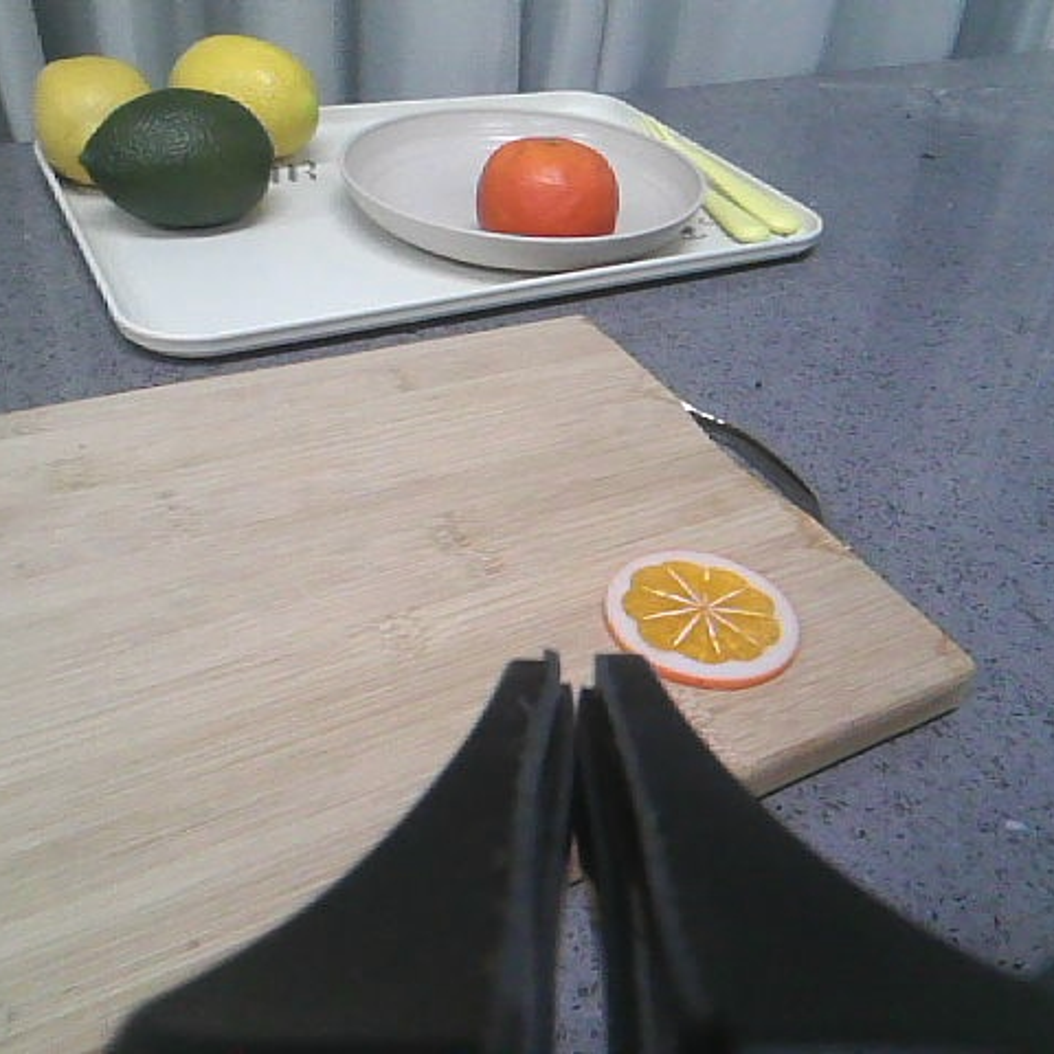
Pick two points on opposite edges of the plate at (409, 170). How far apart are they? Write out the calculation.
Physical size ≈ 19.2 cm
Edge pixels: (342, 174), (696, 206)
Size in pixels = √((696 − 342)² + (206 − 174)²) = 355 px
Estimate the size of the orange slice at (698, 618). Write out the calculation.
Physical size ≈ 5.8 cm
Edge pixels: (605, 600), (798, 638)
Size in pixels = √((798 − 605)² + (638 − 600)²) = 197 px
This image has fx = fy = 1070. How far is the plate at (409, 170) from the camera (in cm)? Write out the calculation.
Distance = focal length × physical size ÷ size in pixels = 1070 × 19.2 ÷ 355 = 57.9 cm
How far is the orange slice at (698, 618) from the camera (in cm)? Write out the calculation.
Distance = focal length × physical size ÷ size in pixels = 1070 × 5.8 ÷ 197 = 31.5 cm
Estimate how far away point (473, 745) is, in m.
0.099
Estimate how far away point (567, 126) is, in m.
0.668
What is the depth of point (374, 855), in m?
0.079
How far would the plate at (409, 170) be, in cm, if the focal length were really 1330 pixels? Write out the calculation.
Distance = focal length × physical size ÷ size in pixels = 1330 × 19.2 ÷ 355 = 71.9 cm
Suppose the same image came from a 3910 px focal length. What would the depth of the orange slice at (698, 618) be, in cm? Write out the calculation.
Distance = focal length × physical size ÷ size in pixels = 3910 × 5.8 ÷ 197 = 115.1 cm
